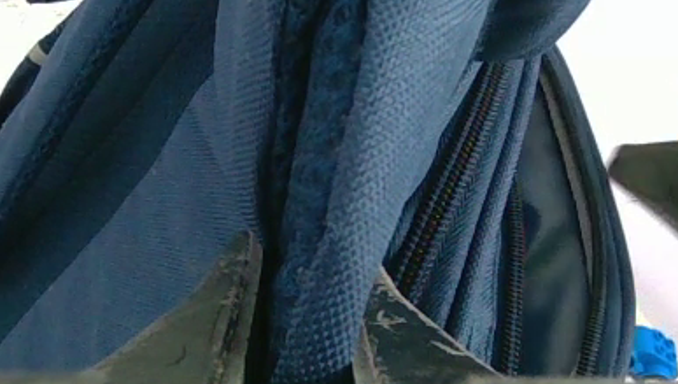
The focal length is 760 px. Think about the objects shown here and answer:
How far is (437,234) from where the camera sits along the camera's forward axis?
15.0 centimetres

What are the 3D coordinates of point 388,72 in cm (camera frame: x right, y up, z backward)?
(0.6, 1.5, -9.5)

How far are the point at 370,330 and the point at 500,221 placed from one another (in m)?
0.076

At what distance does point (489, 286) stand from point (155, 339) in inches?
3.71

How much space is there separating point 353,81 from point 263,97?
1.3cm

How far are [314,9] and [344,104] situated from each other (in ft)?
0.044

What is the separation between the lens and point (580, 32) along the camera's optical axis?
81.8cm

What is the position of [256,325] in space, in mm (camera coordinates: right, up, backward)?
(-11, -17, -100)

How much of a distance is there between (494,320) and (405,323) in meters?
0.083

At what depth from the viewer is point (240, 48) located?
103 mm

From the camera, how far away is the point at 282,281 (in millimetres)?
98

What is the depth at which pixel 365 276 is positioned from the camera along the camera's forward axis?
0.312ft

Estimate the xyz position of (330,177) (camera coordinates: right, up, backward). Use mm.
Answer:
(-1, 2, -97)

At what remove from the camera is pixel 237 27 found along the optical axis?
0.104 metres

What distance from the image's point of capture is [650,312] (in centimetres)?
88.4

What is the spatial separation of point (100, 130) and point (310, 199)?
0.362 feet

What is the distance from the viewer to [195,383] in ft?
0.250

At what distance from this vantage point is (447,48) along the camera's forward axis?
101mm
